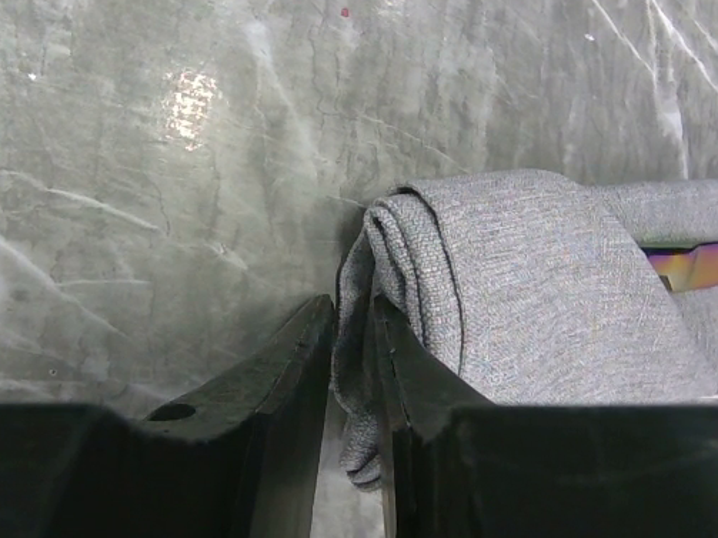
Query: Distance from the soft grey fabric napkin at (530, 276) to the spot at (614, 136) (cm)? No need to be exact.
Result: 8 centimeters
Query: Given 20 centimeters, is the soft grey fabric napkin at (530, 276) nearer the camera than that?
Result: yes
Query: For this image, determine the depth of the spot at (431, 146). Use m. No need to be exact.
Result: 0.16 meters
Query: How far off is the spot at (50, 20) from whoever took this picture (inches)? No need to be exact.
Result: 4 inches
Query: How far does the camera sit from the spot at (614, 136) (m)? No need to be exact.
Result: 0.20 meters
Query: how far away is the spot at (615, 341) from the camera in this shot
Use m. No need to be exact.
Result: 0.18 meters
